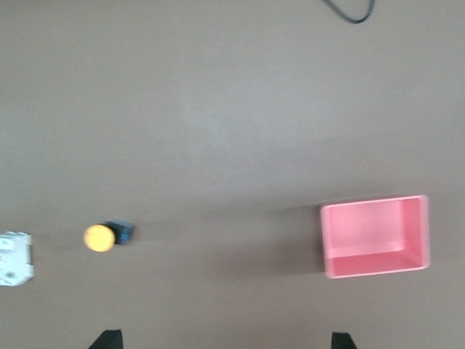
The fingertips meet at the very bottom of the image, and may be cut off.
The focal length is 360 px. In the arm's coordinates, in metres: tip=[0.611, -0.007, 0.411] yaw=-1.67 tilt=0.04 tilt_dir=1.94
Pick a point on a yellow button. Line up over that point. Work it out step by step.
Yellow button: at (100, 238)
Spot straight below the gripper: (253, 214)
Gap right in the picture ≈ -0.217 m
Gap up in the picture ≈ -0.022 m
Picture right, in the arm's axes = (cos(yaw), sin(yaw)) = (cos(-1.67), sin(-1.67)) = (-0.099, -0.995)
Picture up, in the arm's axes = (-sin(yaw), cos(yaw)) = (0.995, -0.099)
Move = gap right × picture right + gap up × picture up = -0.217 × (-0.099, -0.995) + (-0.022) × (0.995, -0.099) = (0.000, 0.218) m
Target = tip + move = (0.611, -0.007) + (0.000, 0.218) = (0.611, 0.211) m
Distance to move = √(0.000² + 0.218²) = 0.218 m
Lined up before the move (within 0.02 m)? 0.218 ≥ 0.02, so no
